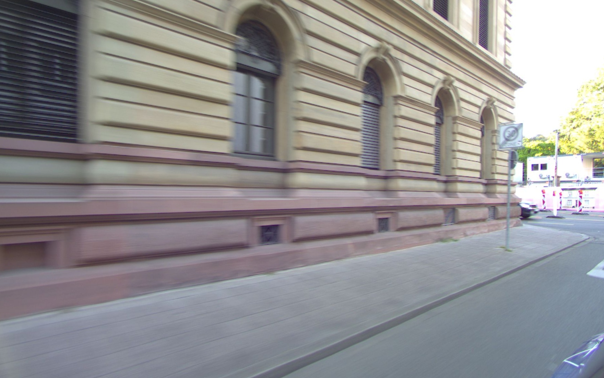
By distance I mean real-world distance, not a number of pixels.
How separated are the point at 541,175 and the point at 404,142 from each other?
3990 centimetres

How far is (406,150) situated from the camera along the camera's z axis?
868cm

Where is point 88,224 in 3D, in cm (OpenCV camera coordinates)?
(-255, 41, 406)

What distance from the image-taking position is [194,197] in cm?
479

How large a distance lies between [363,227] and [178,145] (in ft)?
13.7

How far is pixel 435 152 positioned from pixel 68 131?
964 centimetres

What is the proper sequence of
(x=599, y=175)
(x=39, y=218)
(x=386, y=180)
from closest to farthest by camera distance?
(x=39, y=218) → (x=386, y=180) → (x=599, y=175)

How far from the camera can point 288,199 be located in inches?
232

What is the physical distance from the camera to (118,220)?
429 centimetres

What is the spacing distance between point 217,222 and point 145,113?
1.76 m

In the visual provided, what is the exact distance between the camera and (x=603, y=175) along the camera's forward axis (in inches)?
1391

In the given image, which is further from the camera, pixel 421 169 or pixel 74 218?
pixel 421 169

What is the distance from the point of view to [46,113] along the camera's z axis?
169 inches

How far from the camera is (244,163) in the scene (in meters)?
5.91

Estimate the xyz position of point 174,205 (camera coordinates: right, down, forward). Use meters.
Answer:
(-1.72, 0.22, 4.58)

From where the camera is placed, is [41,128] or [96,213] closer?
[96,213]

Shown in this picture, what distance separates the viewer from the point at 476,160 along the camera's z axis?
37.6ft

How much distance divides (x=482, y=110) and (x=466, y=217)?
432 cm

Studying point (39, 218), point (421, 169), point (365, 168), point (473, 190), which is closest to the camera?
point (39, 218)

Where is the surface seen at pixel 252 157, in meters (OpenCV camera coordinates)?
(-0.91, -0.56, 6.35)

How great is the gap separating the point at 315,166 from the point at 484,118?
9.54m

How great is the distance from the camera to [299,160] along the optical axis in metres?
6.25

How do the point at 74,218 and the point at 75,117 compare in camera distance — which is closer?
the point at 74,218
